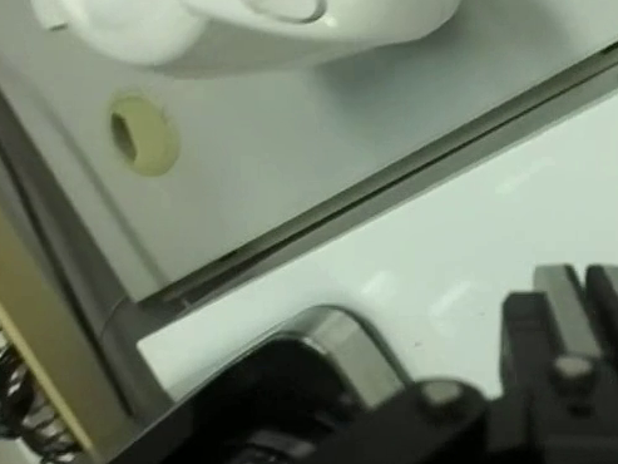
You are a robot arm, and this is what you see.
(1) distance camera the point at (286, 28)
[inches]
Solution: 16.2in
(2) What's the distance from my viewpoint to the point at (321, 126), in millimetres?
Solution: 700mm
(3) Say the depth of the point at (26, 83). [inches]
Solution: 33.9in
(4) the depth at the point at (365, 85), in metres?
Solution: 0.668m
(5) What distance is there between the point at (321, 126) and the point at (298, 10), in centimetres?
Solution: 29.5cm
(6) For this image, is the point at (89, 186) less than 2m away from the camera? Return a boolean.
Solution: true
